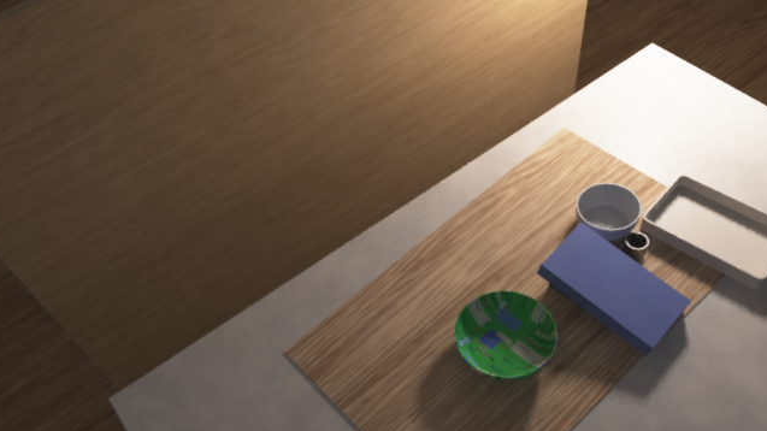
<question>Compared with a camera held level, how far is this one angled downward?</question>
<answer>50°</answer>
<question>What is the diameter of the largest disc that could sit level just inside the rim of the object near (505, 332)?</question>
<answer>144 mm</answer>
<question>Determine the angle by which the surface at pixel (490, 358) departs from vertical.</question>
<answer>90°</answer>
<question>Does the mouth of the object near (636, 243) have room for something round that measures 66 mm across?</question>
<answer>no</answer>
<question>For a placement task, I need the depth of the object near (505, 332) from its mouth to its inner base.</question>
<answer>34 mm</answer>
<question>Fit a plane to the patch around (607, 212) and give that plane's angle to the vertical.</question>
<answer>89°</answer>
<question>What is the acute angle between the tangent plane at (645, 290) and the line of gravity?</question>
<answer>79°</answer>
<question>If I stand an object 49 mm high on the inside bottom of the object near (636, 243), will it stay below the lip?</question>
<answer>no</answer>
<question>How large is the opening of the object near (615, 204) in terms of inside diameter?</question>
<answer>95 mm</answer>
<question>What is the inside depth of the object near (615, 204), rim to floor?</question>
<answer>42 mm</answer>
